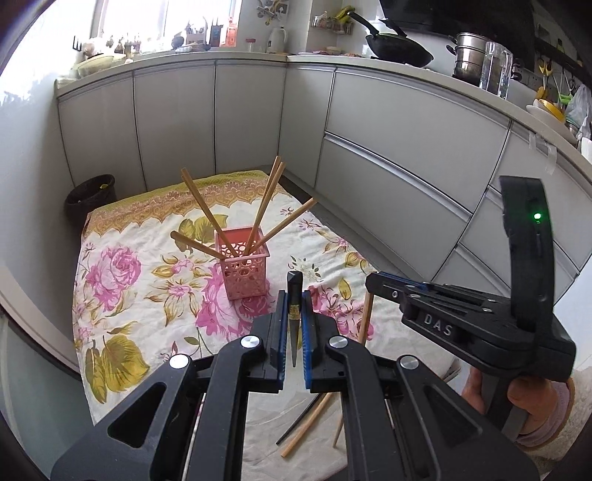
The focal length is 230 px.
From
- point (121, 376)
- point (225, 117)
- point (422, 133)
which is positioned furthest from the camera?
point (225, 117)

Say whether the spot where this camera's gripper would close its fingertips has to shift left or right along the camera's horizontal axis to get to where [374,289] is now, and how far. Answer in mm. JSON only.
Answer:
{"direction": "right", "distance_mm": 68}

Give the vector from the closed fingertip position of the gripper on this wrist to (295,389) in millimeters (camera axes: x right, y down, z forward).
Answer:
(0, 170, 140)

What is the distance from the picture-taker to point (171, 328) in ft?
1.022

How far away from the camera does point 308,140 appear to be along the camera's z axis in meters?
1.085

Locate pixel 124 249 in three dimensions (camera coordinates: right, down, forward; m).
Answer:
(-0.386, 0.017, 0.409)

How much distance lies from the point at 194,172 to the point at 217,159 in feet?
0.488

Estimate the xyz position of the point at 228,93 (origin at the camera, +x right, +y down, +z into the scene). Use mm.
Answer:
(-342, -747, 936)

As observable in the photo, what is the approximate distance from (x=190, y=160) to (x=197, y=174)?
0.316 ft

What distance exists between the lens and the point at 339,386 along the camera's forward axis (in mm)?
68

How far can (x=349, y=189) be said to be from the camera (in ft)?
3.191

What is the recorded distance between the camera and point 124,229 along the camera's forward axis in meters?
0.452

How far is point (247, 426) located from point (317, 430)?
3.62 inches

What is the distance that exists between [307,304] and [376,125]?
834mm

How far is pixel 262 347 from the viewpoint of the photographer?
79 millimetres

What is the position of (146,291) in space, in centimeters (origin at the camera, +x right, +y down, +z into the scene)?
(-27.8, 9.2, 35.2)

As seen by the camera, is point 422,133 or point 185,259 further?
point 422,133

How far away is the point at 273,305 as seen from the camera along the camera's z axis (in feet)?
1.243

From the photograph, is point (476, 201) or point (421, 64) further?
point (421, 64)

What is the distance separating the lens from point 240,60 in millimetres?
844

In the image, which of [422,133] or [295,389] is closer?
[295,389]

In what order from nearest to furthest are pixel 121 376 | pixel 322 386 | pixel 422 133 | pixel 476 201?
pixel 322 386, pixel 121 376, pixel 476 201, pixel 422 133

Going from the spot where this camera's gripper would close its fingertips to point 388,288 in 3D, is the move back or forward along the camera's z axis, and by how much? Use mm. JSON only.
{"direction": "forward", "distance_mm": 36}

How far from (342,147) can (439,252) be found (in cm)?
58.7

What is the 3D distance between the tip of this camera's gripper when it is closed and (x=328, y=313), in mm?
266

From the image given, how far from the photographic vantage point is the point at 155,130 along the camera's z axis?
83.5cm

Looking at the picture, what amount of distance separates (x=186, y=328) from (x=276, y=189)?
0.474 metres
